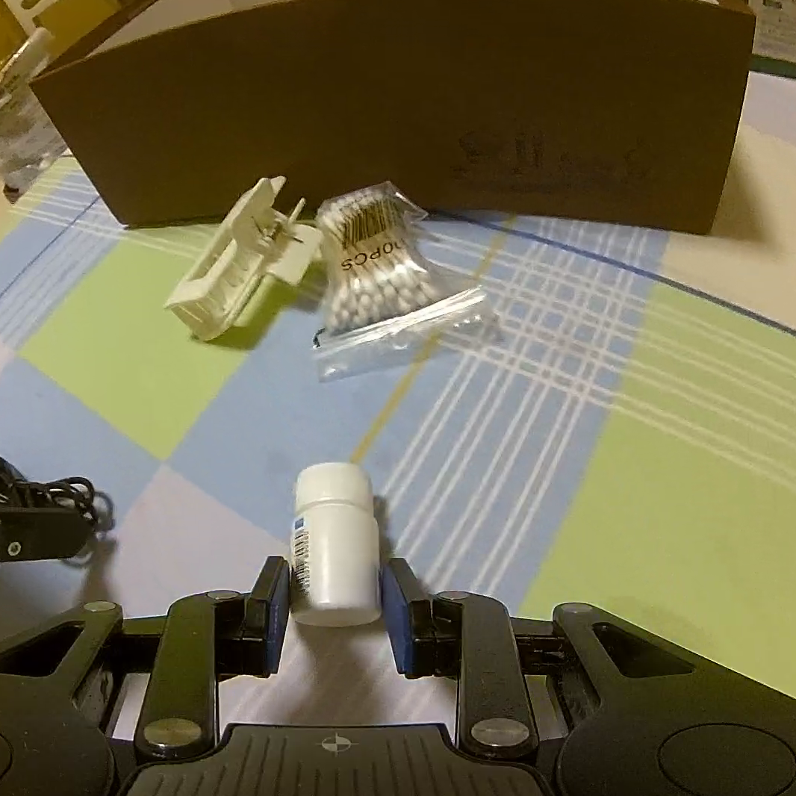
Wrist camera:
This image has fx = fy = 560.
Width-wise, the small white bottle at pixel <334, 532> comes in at 2.3 cm.
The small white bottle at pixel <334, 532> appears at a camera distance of 14.4 cm.
